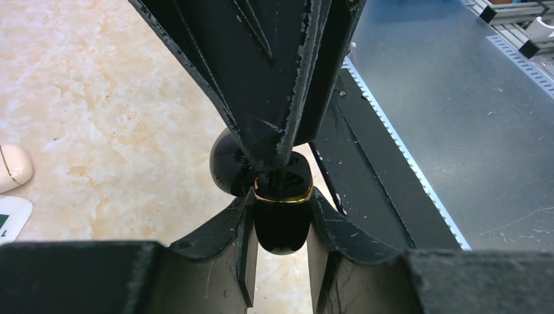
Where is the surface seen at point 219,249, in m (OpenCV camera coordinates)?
(-0.015, 0.022, 0.069)

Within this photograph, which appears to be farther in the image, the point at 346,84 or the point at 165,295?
the point at 346,84

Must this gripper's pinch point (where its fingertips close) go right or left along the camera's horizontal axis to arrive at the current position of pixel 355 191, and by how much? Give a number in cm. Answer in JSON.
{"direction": "right", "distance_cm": 9.1}

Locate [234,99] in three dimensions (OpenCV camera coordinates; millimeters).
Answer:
(-14, -17, 84)

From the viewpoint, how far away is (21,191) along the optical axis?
0.972ft

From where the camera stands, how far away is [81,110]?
0.363m

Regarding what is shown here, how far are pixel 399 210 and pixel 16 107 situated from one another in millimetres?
494

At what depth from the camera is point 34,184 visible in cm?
30.2

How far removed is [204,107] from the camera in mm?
393

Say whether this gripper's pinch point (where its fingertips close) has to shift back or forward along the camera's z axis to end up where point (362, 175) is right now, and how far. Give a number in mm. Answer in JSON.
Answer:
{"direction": "forward", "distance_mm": 212}

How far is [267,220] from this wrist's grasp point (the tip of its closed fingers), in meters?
0.049

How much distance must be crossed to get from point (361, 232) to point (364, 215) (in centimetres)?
26.0

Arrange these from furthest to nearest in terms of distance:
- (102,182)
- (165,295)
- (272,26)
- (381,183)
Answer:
(381,183)
(102,182)
(272,26)
(165,295)

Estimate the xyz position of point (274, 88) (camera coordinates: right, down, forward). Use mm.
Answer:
(-2, -19, 78)

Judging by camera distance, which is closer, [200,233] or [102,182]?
[200,233]

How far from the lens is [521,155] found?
0.416 meters

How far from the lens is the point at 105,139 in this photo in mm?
345

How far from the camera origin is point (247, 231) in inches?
3.73

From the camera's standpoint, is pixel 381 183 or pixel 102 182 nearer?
pixel 102 182

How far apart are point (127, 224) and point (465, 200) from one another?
403 millimetres

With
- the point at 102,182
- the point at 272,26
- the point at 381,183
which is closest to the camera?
the point at 272,26

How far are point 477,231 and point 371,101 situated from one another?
0.226 m

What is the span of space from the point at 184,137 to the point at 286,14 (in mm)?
321

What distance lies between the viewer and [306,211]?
10.3cm

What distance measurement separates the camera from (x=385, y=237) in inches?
12.59

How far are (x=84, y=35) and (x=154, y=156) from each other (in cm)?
26.9

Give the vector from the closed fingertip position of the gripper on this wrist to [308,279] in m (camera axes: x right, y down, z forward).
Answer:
(0.027, 0.105, 0.138)
